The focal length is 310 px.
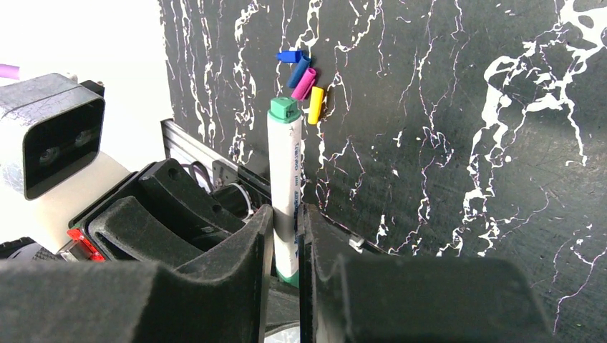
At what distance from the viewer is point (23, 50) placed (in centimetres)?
47.6

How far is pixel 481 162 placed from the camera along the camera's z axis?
24.7 cm

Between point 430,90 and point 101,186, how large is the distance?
24.5 cm

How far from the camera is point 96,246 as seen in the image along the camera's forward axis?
137mm

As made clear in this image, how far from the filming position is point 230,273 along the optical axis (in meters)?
0.065

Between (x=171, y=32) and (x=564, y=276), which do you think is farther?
(x=171, y=32)

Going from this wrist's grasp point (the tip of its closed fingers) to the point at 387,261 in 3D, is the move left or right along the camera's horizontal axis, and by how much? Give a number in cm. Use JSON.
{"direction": "right", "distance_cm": 1.7}

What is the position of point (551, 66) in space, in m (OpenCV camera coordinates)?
(0.161, -0.071, 0.199)

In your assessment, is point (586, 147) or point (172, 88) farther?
point (172, 88)

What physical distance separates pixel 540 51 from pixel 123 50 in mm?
628

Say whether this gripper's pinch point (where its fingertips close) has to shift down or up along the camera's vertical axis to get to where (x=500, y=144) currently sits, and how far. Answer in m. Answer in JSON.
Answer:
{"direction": "up", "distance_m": 0.040}

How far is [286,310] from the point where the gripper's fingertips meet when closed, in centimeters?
5.6

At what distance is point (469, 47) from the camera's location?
228 millimetres

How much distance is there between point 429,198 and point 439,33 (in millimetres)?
141

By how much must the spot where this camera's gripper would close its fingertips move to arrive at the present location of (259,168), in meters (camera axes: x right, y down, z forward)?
(-0.060, -0.027, 0.328)

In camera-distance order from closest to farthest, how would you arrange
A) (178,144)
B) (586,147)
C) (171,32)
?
(586,147) < (171,32) < (178,144)

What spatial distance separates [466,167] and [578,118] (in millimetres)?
78

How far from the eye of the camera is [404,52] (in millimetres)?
265

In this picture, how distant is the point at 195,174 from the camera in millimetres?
621

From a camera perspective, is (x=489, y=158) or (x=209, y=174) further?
(x=209, y=174)

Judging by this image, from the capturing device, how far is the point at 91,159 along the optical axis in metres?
0.160

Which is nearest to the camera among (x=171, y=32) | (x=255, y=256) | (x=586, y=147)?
(x=255, y=256)

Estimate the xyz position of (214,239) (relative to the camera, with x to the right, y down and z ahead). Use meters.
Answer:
(-0.049, 0.035, 0.169)

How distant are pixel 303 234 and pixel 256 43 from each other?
0.350 meters

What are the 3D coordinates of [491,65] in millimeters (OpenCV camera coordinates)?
(136, -79, 223)

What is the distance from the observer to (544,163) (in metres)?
0.218

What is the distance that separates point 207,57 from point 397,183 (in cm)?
35.8
